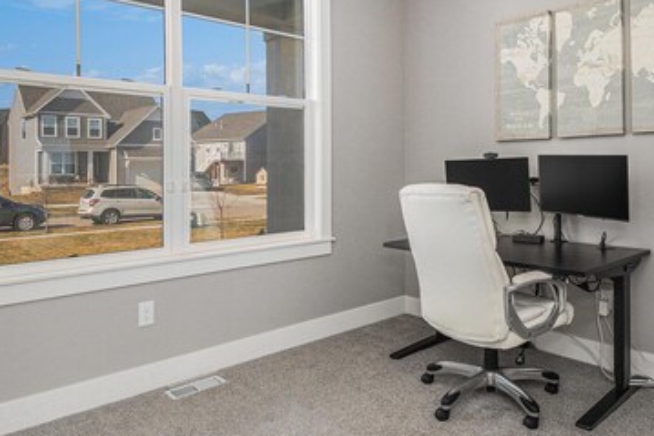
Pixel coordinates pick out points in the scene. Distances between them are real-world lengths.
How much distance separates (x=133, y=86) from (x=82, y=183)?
570 millimetres

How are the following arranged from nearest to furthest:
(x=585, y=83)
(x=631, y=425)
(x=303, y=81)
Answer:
(x=631, y=425) → (x=585, y=83) → (x=303, y=81)

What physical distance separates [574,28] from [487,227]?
5.17 feet

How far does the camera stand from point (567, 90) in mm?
3178

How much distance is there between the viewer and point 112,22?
305 centimetres

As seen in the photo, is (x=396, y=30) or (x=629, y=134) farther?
(x=396, y=30)

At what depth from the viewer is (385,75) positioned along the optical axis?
13.8 ft

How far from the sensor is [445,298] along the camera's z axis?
105 inches

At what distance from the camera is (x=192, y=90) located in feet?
10.9

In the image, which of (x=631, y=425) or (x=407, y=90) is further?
(x=407, y=90)

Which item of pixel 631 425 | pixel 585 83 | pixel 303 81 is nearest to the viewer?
pixel 631 425

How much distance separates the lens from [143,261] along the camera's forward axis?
3.20 metres

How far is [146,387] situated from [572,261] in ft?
7.61

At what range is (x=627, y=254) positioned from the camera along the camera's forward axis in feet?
9.09

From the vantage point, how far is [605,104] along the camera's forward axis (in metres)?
2.98

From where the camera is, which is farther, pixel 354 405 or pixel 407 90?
pixel 407 90

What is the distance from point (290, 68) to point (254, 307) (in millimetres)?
1588

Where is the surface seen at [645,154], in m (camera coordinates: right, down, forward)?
(1.76, -0.35, 2.86)

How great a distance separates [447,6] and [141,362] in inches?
120

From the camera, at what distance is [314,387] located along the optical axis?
3.17 metres

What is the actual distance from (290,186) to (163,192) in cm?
91

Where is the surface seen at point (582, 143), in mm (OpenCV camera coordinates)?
(1541, -447, 3174)

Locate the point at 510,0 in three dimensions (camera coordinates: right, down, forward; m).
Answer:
(1.22, -1.44, 3.46)
